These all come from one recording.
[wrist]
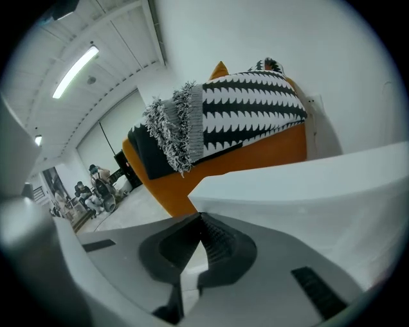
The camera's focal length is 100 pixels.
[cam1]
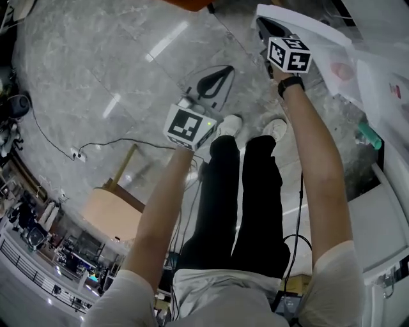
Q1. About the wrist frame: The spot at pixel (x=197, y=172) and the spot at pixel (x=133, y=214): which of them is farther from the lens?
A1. the spot at pixel (x=133, y=214)

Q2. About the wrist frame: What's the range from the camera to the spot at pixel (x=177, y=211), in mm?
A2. around 300 mm

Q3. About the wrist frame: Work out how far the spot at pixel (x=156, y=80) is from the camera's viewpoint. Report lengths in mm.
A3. around 1955 mm

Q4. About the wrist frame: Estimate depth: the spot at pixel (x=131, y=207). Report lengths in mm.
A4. around 1172 mm

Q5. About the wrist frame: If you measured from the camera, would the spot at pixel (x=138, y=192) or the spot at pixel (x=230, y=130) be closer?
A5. the spot at pixel (x=230, y=130)

